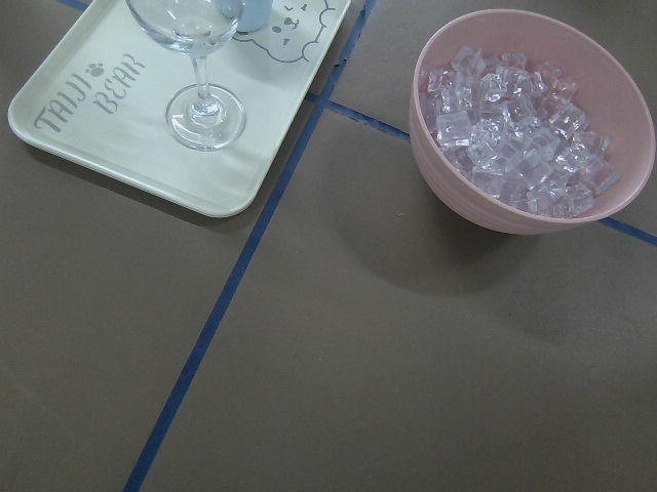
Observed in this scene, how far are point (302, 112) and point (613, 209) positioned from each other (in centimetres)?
27.7

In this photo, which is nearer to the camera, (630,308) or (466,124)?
(466,124)

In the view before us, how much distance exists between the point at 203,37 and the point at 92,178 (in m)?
0.16

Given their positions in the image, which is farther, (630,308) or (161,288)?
(630,308)

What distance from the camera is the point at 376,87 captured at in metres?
0.48

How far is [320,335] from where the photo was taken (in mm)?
382

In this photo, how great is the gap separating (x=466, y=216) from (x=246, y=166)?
0.19 meters

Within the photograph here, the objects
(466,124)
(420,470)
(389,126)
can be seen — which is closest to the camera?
(420,470)

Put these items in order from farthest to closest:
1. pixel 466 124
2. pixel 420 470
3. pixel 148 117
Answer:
pixel 148 117 > pixel 466 124 > pixel 420 470

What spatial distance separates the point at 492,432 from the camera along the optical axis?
374 millimetres

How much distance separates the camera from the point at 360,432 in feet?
1.18

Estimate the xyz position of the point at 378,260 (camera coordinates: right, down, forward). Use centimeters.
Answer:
(4.2, 1.0, 41.1)

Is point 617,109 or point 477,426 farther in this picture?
point 617,109

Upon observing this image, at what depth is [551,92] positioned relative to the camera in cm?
43.3

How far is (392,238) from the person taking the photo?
1.381 feet

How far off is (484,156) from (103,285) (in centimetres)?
31.9

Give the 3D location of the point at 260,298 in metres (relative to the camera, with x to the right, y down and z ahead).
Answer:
(-0.055, 0.040, 0.385)

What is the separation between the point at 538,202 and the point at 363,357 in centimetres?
18.6

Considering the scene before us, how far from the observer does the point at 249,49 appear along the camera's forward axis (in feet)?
1.54

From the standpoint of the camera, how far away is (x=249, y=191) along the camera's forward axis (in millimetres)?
415

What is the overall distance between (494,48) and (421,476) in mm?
368

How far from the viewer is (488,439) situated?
37.1cm

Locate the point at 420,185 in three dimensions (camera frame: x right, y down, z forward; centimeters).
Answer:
(8.5, -6.0, 44.5)
